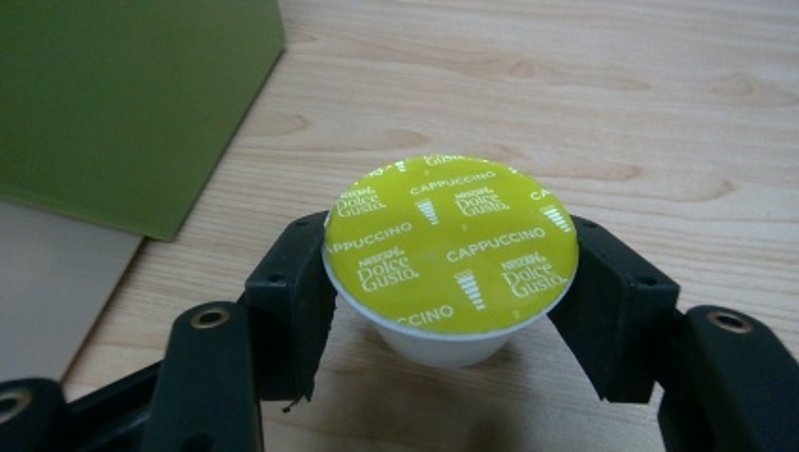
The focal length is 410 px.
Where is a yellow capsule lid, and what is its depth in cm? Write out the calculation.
Location: (451, 251)
Edges: (325, 239), (577, 252)
Apparent size = √((577 − 325)² + (252 − 239)²) = 252 px
Real size ≈ 4.9 cm
Distance from the camera = focal length × real size ÷ apparent size = 410 × 4.9 ÷ 252 = 8.0 cm
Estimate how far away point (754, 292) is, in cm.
12.8
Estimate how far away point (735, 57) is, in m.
0.206
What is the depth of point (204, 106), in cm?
14.3
